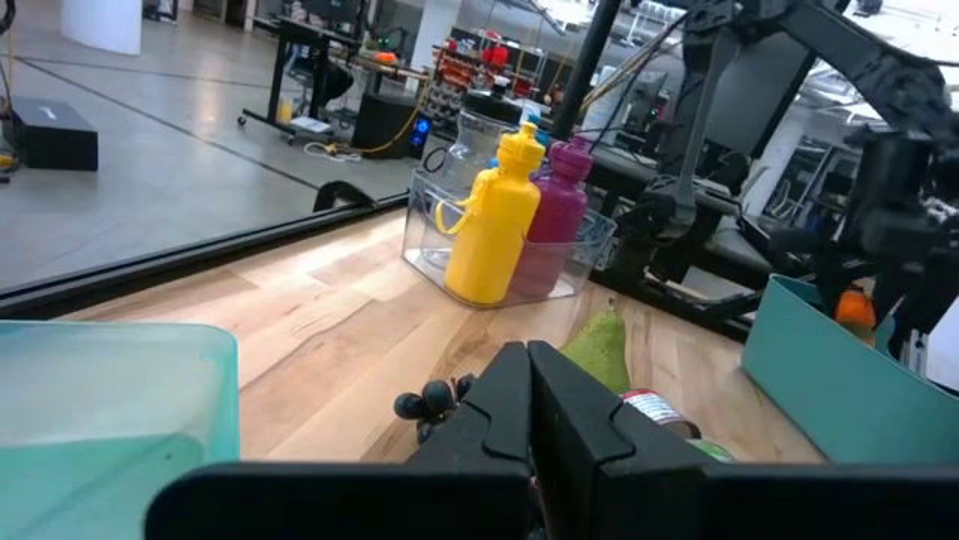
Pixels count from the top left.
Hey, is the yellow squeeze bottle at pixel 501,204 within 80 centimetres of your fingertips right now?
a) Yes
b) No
a
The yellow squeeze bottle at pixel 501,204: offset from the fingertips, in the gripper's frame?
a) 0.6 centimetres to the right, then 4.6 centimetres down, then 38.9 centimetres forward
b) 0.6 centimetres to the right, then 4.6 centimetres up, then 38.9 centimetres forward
a
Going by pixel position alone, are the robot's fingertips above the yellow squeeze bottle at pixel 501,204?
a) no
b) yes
a
